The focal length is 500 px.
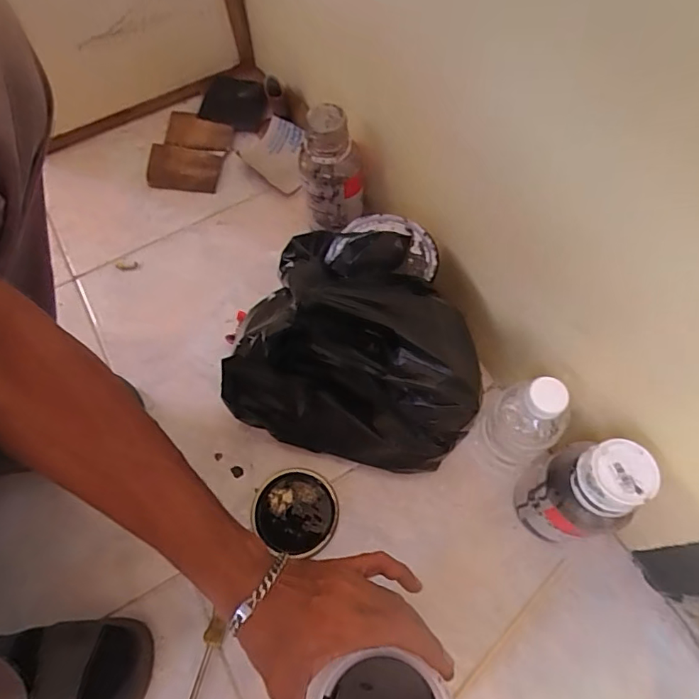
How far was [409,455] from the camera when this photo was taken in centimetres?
49.9

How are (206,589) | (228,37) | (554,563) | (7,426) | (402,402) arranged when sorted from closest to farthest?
1. (7,426)
2. (206,589)
3. (402,402)
4. (554,563)
5. (228,37)

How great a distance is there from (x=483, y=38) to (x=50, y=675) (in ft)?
1.97

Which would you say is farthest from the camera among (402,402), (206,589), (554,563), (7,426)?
(554,563)

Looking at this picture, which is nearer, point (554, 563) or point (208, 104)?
point (554, 563)

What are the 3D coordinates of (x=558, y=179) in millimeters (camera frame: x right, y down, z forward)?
(197, -159, 466)

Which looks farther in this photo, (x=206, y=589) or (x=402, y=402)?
(x=402, y=402)

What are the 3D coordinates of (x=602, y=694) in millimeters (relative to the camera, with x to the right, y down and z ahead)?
(226, 308, 447)

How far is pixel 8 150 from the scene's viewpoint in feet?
0.94

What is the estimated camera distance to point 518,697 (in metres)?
0.45

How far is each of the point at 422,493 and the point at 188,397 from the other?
0.29 meters

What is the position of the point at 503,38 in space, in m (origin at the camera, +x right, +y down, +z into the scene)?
(0.094, -0.189, 0.301)

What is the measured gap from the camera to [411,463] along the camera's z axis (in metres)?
0.50

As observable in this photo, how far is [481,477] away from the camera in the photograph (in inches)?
20.81

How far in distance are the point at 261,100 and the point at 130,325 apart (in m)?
0.39

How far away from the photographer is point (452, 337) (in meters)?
0.43

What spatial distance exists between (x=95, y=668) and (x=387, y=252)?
0.45 metres

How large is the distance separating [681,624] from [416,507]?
10.29 inches

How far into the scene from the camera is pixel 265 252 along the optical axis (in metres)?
0.67

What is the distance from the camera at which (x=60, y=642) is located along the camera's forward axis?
1.470 ft

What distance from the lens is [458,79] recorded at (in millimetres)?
394

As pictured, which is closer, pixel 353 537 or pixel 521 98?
pixel 521 98

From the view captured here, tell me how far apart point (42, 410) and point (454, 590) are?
397mm
